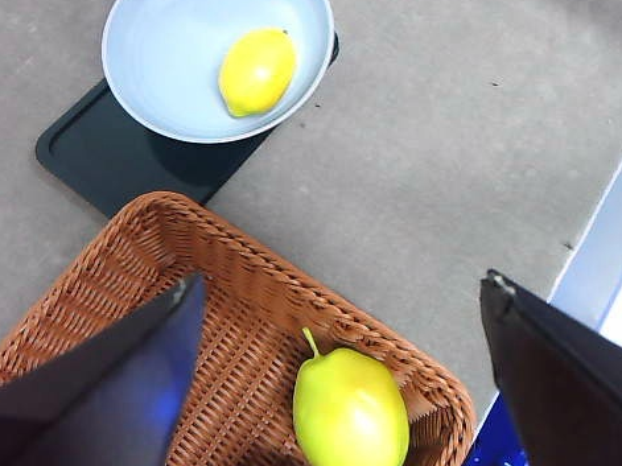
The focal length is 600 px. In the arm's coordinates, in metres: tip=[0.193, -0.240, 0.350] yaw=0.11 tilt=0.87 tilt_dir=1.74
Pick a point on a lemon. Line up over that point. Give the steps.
Lemon: pixel (258, 71)
Spot straight below the gripper: (378, 430)
Error right in the image ≈ -0.094 m
Error up in the image ≈ 0.289 m
Image right, in the arm's axes = (cos(yaw), sin(yaw)) = (cos(0.11), sin(0.11)) = (0.994, 0.110)
Image up, in the arm's axes = (-sin(yaw), cos(yaw)) = (-0.110, 0.994)
Move = error right × image right + error up × image up = -0.094 × (0.994, 0.110) + 0.289 × (-0.110, 0.994) = (-0.125, 0.277) m
Target = tip + move = (0.193, -0.240) + (-0.125, 0.277) = (0.068, 0.037) m
Distance to move = √((-0.125)² + 0.277²) = 0.304 m
Lined up to begin with (within 0.02 m)? 0.304 ≥ 0.02, so no
